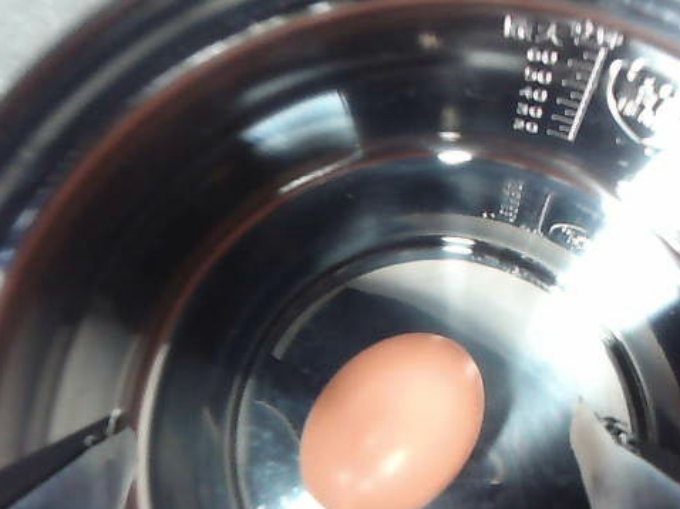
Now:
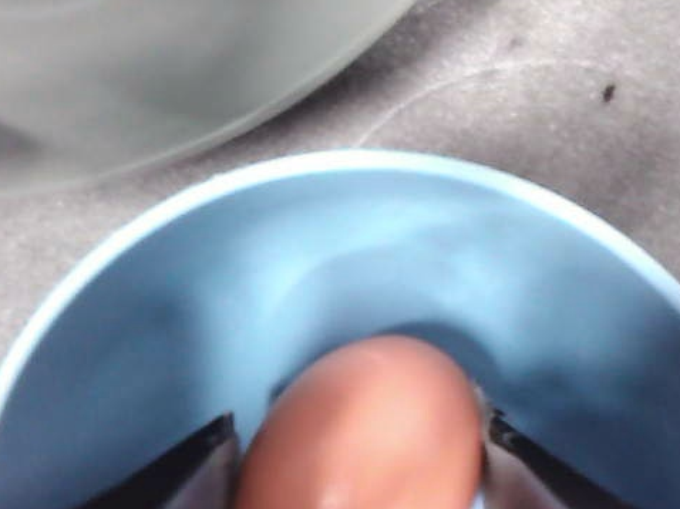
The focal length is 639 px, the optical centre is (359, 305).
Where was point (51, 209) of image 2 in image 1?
out of view
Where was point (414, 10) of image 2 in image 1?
out of view
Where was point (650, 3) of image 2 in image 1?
out of view
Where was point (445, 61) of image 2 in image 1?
out of view
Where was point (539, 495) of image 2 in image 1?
on the gripper
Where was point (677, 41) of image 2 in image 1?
out of view
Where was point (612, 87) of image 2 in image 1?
out of view
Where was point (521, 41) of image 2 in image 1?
out of view
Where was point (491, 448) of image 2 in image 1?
on the gripper
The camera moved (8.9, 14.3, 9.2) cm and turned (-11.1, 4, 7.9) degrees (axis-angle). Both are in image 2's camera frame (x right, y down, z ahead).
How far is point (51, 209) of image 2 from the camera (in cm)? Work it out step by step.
Same point in image 1: out of view, so can't triangulate
Estimated depth: about 15.6 cm
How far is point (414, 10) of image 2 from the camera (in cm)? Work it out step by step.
Same point in image 1: out of view, so can't triangulate
Estimated depth: about 15.0 cm
